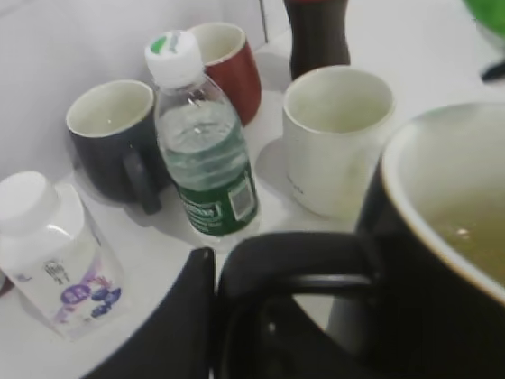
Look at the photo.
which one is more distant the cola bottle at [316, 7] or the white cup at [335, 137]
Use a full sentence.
Comparing the cola bottle at [316, 7] with the white cup at [335, 137], the object at greater depth is the cola bottle.

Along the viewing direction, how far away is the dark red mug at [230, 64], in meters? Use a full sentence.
The dark red mug at [230, 64] is at a depth of 0.412 m.

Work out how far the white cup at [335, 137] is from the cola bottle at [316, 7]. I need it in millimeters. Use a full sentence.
From the white cup at [335, 137] to the cola bottle at [316, 7] it is 153 mm.

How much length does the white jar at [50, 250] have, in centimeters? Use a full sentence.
Lengthwise, the white jar at [50, 250] comes in at around 12.7 cm.

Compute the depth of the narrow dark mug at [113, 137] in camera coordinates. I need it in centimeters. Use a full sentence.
The narrow dark mug at [113, 137] appears at a camera distance of 35.3 cm.

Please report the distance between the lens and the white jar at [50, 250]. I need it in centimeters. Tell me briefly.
The white jar at [50, 250] sits 27.0 cm from the camera.

